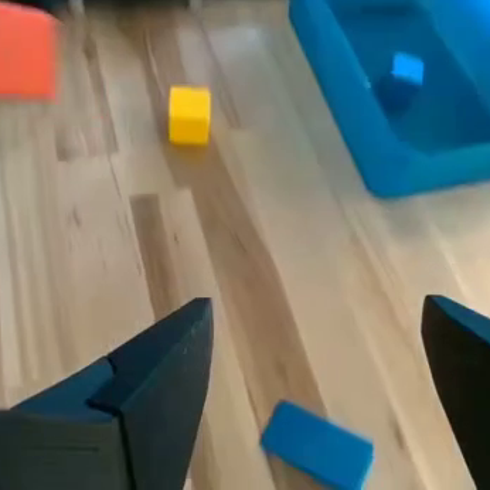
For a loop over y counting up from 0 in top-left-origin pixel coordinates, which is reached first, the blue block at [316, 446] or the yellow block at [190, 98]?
the yellow block
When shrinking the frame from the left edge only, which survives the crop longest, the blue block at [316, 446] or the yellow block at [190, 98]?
the blue block
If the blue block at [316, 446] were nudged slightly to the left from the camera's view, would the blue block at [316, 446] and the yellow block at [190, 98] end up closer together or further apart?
closer together
